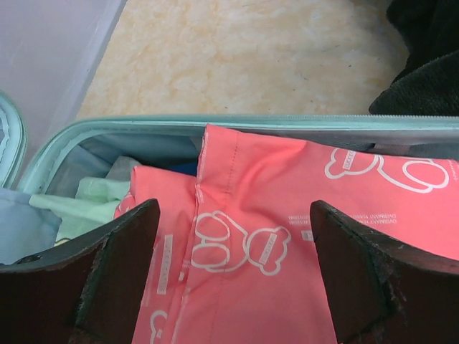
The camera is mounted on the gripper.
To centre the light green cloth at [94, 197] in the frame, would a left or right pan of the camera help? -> left
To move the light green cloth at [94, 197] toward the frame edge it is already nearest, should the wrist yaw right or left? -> right
